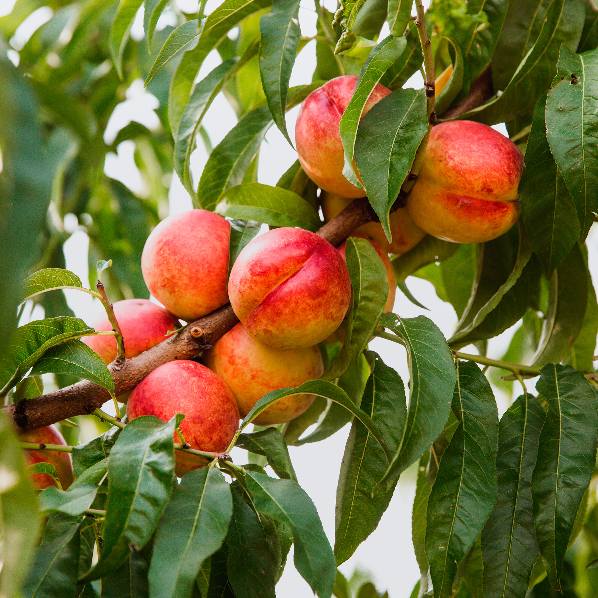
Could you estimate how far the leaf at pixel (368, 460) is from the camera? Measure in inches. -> 19.5 in
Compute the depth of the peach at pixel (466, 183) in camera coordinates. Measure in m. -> 0.519 m
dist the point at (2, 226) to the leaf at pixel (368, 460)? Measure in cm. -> 26.4 cm
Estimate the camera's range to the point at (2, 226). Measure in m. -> 0.304 m
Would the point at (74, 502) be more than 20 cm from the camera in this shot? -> yes
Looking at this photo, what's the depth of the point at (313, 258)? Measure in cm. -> 50.0 cm
